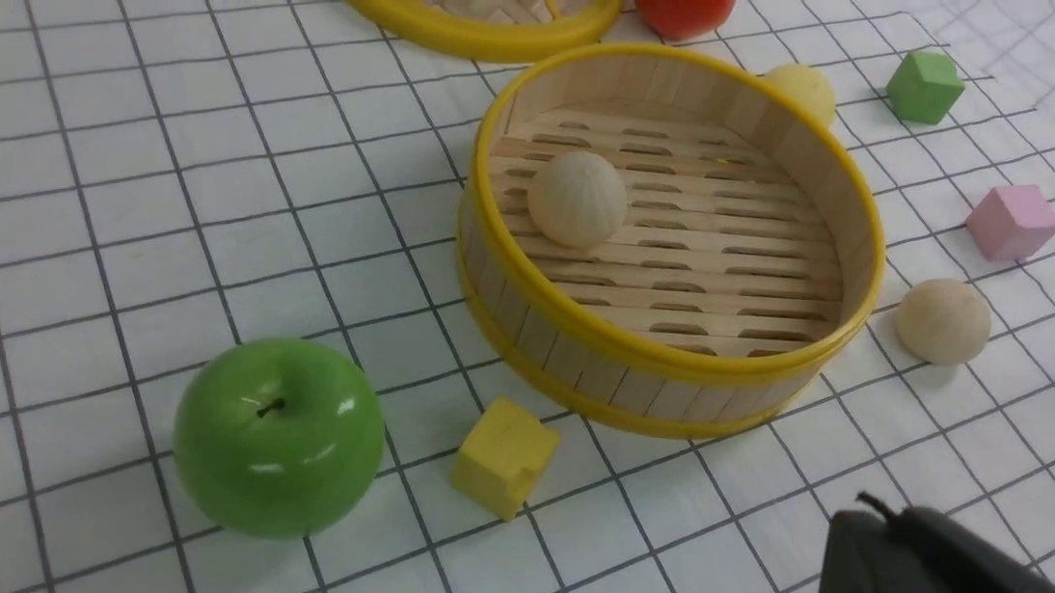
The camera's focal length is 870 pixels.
1. Comparing the green apple at (277, 432) with the green cube at (924, 85), which is smaller in real life?
Options: the green apple | the green cube
the green cube
2. Which way must the green cube at (924, 85) move to reach the green apple at (277, 432), left or right?
Options: left | right
left
3. hey, quick one: if someone slid the green cube at (924, 85) over to the green apple at (277, 432), would it be getting closer to the camera or farther from it?
Options: farther | closer
closer
